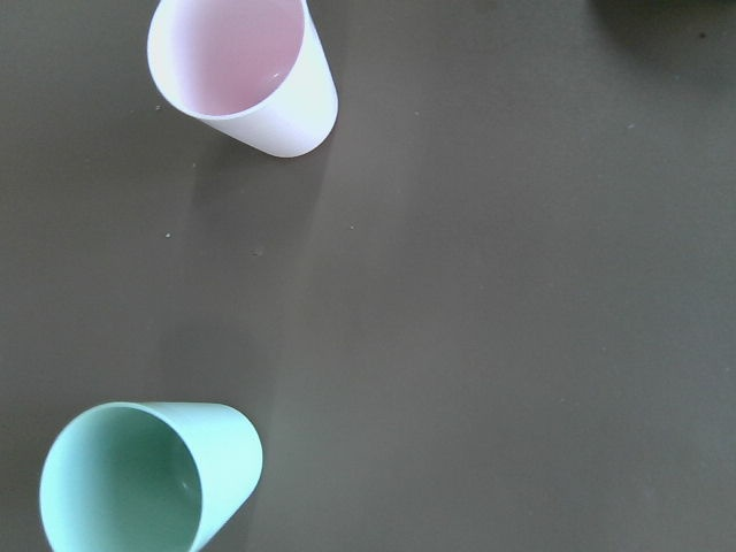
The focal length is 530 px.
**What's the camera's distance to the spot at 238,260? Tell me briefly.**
Approximately 0.307 m.

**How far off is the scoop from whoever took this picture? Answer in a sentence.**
No scoop in view, so I can't say.

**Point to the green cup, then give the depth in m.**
144,477, 0.273 m

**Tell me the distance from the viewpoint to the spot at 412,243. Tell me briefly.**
0.286 m.

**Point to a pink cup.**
247,76

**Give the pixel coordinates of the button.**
The camera can't see the button from here.

